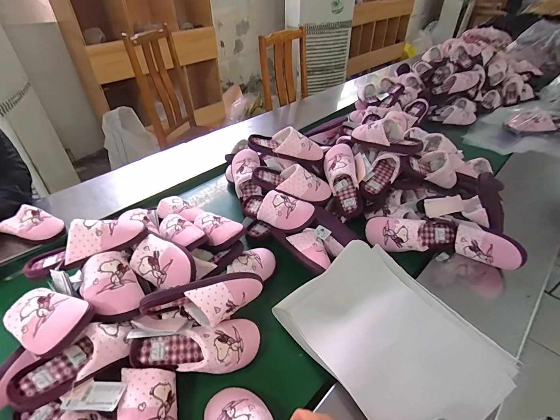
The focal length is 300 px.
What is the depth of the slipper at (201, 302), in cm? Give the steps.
Edges: (141, 314), (263, 282)
Real size across the line of sight ≈ 24.8 cm
Size in pixels = √((263 − 141)² + (314 − 282)²) = 126 px
Depth = focal length × real size / size in pixels = 300 × 24.8 / 126 = 59.0 cm
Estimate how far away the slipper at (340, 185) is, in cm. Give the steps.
Edges: (335, 144), (348, 218)
Real size across the line of sight ≈ 23.5 cm
Size in pixels = √((348 − 335)² + (218 − 144)²) = 75 px
Depth = focal length × real size / size in pixels = 300 × 23.5 / 75 = 94.0 cm
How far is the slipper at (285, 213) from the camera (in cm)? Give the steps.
Edges: (260, 203), (311, 221)
Real size across the line of sight ≈ 15.9 cm
Size in pixels = √((311 − 260)² + (221 − 203)²) = 54 px
Depth = focal length × real size / size in pixels = 300 × 15.9 / 54 = 88.3 cm
